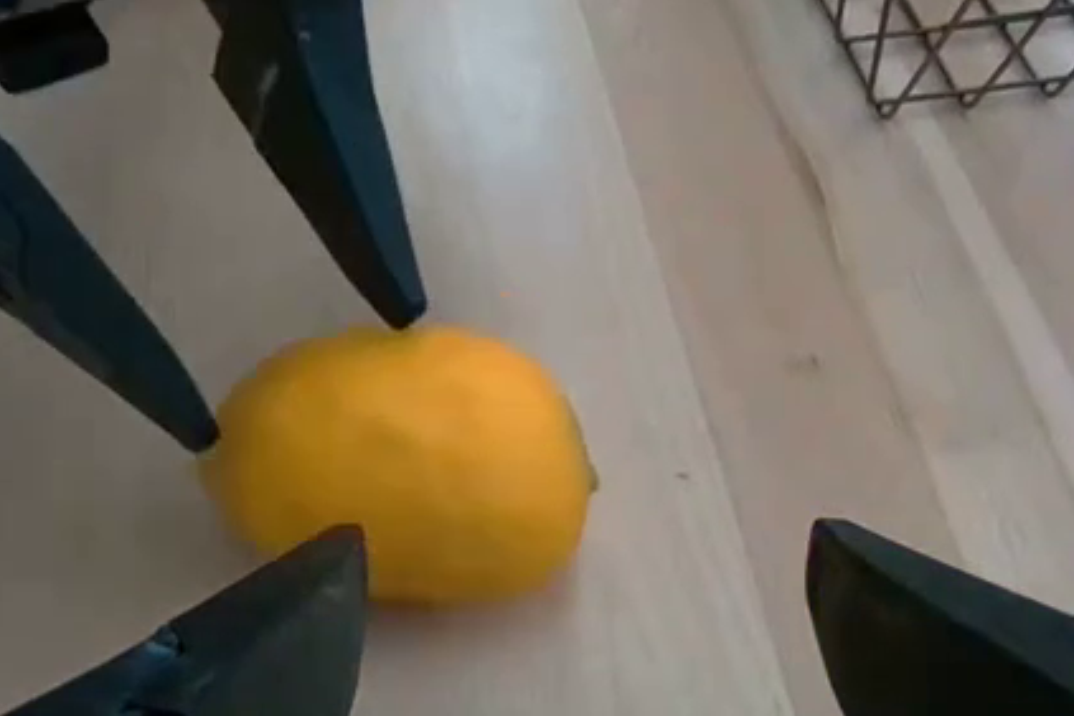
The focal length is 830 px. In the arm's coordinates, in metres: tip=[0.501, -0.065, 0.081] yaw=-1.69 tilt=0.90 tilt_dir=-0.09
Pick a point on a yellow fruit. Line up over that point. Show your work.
Yellow fruit: at (402, 432)
Going straight down, the gripper lands at: (563, 697)
Offset right in the image ≈ -0.028 m
Offset up in the image ≈ 0.036 m
Image right, in the arm's axes = (cos(yaw), sin(yaw)) = (cos(-1.69), sin(-1.69)) = (-0.119, -0.993)
Image up, in the arm's axes = (-sin(yaw), cos(yaw)) = (0.993, -0.119)
Move = offset right × image right + offset up × image up = -0.028 × (-0.119, -0.993) + 0.036 × (0.993, -0.119) = (0.039, 0.024) m
New position = tip + move = (0.501, -0.065) + (0.039, 0.024) = (0.540, -0.041) m
Length of the move = √(0.039² + 0.024²) = 0.046 m
Lined up to begin with (within 0.02 m)? 0.046 ≥ 0.02, so no
